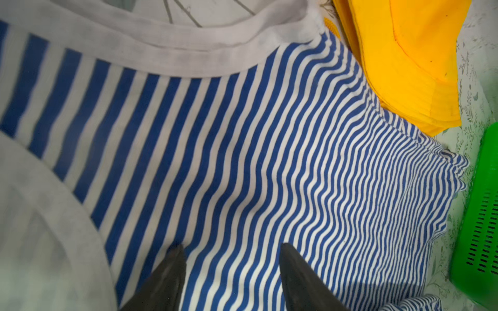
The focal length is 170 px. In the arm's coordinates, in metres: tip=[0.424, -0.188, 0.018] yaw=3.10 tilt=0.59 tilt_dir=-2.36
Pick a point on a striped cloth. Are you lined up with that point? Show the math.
Striped cloth: pixel (229, 165)
Spot straight below the gripper: (223, 241)
Offset right in the image: about 0.004 m
Offset up in the image: about 0.044 m
Image right, in the arm's axes = (cos(yaw), sin(yaw)) = (cos(3.10), sin(3.10)) = (-0.999, 0.042)
Image up, in the arm's axes = (-sin(yaw), cos(yaw)) = (-0.042, -0.999)
Move = offset right * image right + offset up * image up = 0.004 * (-0.999, 0.042) + 0.044 * (-0.042, -0.999) = (-0.006, -0.044) m
Goal = tip + move = (0.424, -0.188) + (-0.006, -0.044) = (0.418, -0.232) m
Length of the move = sqrt((-0.006)^2 + (-0.044)^2) = 0.044 m
Lined up (within 0.02 m)? 0.044 >= 0.02, so no
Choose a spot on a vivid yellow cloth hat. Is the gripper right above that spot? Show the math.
Vivid yellow cloth hat: pixel (402, 35)
Spot straight below the gripper: (223, 241)
Offset right in the image: about 0.156 m
Offset up in the image: about 0.143 m
Image right, in the arm's axes = (cos(yaw), sin(yaw)) = (cos(3.10), sin(3.10)) = (-0.999, 0.042)
Image up, in the arm's axes = (-sin(yaw), cos(yaw)) = (-0.042, -0.999)
Move = offset right * image right + offset up * image up = 0.156 * (-0.999, 0.042) + 0.143 * (-0.042, -0.999) = (-0.162, -0.136) m
Goal = tip + move = (0.424, -0.188) + (-0.162, -0.136) = (0.262, -0.324) m
Length of the move = sqrt((-0.162)^2 + (-0.136)^2) = 0.212 m
Lined up (within 0.02 m)? 0.212 >= 0.02, so no
